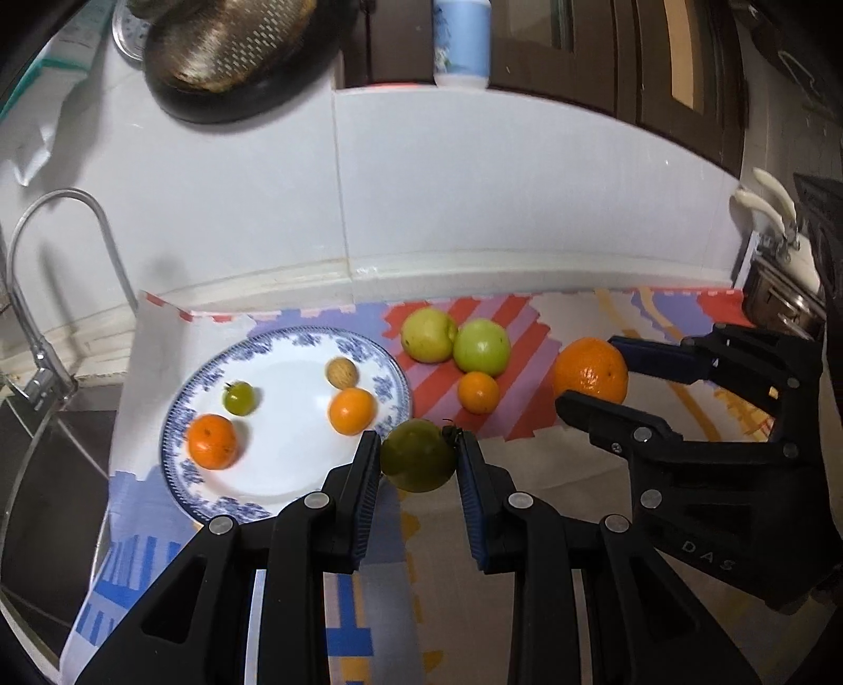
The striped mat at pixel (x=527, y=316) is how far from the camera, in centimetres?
35.0 centimetres
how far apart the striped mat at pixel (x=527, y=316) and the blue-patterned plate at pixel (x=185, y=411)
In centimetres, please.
36.6 centimetres
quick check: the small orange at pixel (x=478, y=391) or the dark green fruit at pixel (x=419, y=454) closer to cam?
The dark green fruit
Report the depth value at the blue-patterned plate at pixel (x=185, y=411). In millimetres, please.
234 millimetres
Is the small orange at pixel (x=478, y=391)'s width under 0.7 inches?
No
